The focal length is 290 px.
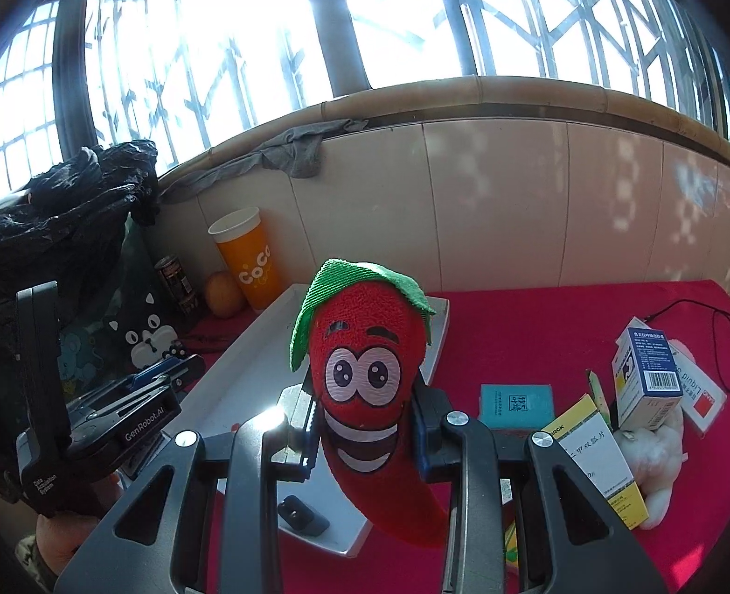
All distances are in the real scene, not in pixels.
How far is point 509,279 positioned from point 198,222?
1.797 ft

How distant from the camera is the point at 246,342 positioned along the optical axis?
0.375 meters

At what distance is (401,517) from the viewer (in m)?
0.076

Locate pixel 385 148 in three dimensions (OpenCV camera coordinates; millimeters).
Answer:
(27, -191, 337)

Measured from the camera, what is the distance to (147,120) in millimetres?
537

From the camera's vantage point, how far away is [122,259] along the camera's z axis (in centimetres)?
40.8

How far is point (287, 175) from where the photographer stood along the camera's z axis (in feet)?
1.260

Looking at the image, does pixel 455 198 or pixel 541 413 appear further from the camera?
pixel 455 198

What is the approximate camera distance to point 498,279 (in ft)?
1.328

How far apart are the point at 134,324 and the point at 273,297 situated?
263mm

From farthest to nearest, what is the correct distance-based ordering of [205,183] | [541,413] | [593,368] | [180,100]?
[180,100], [205,183], [593,368], [541,413]

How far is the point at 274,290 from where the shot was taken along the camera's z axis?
45.9 centimetres

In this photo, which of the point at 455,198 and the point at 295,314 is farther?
the point at 295,314

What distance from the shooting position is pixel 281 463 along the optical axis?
0.066m

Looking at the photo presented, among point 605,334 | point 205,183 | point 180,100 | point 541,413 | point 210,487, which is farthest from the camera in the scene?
point 180,100

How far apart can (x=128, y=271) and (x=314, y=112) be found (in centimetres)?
45.4

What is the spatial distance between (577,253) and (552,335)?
14.6 centimetres

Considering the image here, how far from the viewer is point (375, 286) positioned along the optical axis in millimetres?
94

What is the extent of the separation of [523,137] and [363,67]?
279mm

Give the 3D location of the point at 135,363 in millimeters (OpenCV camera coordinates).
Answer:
(-392, 113, 369)

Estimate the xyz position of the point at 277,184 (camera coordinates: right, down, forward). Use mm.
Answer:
(-130, -168, 395)

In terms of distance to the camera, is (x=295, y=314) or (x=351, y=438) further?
(x=295, y=314)

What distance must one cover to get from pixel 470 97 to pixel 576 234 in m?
0.243
